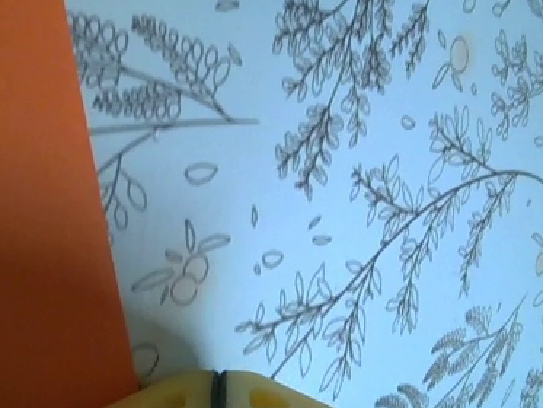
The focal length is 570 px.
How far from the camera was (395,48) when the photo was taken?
0.413ft

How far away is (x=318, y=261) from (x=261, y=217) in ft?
0.063

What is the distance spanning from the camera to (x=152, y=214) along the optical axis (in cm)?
8.5

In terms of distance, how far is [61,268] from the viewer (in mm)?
75

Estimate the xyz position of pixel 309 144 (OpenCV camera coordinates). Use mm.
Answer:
(7, -11, 109)

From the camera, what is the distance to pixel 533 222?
193 millimetres

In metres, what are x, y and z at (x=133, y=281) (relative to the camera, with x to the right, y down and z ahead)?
(-0.021, 0.012, 0.083)

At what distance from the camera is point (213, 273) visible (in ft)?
0.311

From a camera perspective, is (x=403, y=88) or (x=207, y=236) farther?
(x=403, y=88)

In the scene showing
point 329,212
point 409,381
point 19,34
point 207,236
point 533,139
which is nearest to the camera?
point 19,34

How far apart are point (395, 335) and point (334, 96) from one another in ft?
0.199

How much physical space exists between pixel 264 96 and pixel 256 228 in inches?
0.90

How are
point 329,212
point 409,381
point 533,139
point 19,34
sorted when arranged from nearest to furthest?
1. point 19,34
2. point 329,212
3. point 409,381
4. point 533,139

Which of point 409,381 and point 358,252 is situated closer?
point 358,252

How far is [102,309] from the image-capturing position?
8.0cm

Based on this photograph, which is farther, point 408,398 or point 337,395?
point 408,398

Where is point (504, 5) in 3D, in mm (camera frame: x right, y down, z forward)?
(63, -55, 162)

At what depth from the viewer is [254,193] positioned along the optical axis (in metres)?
0.100

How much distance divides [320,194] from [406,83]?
0.121ft

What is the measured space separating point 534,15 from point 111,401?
0.535 ft

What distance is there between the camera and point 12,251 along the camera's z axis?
70 millimetres

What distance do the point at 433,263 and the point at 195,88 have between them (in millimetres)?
86

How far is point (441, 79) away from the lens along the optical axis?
142mm
